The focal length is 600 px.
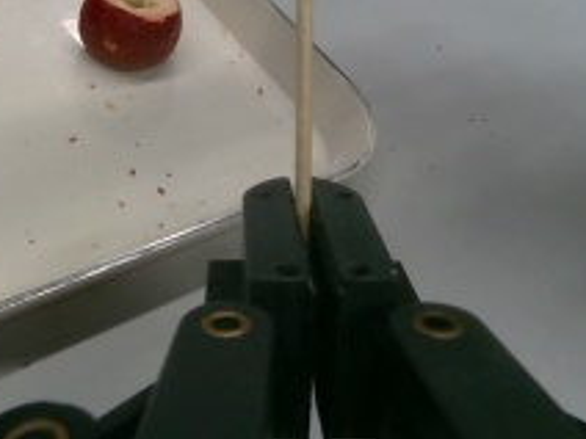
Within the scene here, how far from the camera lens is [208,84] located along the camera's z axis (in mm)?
192

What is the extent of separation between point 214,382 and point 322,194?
0.042 metres

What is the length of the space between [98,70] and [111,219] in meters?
0.058

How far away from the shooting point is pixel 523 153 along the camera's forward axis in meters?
0.229

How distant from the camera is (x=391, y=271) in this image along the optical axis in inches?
3.07

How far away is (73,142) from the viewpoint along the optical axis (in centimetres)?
15.9

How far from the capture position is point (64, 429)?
0.057 meters

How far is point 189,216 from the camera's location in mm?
157

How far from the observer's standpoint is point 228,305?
7.4cm

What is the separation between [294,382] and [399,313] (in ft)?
0.055

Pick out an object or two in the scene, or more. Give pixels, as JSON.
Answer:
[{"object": "skewer", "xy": [305, 31]}]

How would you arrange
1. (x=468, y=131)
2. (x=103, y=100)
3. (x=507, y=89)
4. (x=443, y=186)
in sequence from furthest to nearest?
(x=507, y=89), (x=468, y=131), (x=443, y=186), (x=103, y=100)

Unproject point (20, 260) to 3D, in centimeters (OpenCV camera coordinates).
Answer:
(-6.3, 1.0, 13.3)

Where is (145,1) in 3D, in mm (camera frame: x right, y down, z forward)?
(-47, -69, 183)

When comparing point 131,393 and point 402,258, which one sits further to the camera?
point 402,258

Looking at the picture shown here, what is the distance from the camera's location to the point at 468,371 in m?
0.064

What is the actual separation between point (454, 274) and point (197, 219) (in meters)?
0.076

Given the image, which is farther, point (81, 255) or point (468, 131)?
point (468, 131)
